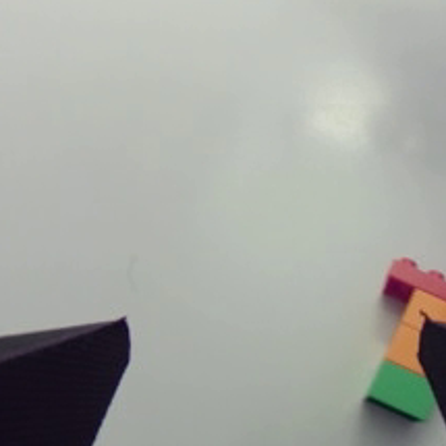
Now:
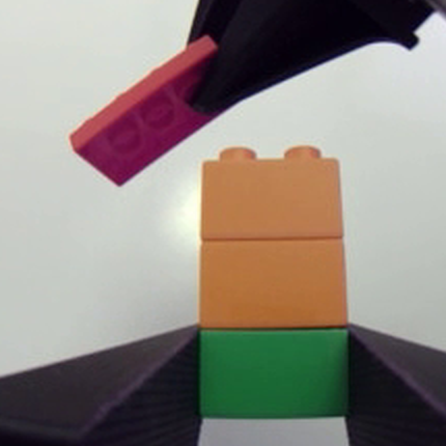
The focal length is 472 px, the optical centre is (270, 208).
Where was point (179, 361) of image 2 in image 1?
on the gripper
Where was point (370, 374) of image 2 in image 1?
on the gripper
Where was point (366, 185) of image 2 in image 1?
out of view
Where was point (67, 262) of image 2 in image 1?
out of view
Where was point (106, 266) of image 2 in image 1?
out of view
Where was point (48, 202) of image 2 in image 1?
out of view
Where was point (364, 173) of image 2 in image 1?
out of view
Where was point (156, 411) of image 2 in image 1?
on the gripper
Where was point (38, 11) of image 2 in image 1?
out of view
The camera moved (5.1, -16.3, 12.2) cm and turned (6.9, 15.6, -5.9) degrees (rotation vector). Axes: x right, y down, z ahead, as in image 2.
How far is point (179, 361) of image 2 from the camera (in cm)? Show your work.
Same point in image 1: it moves with the camera, so can't triangulate
Estimated depth ≈ 8.2 cm
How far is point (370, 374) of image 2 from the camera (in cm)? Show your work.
Same point in image 1: it moves with the camera, so can't triangulate
Estimated depth ≈ 8.1 cm
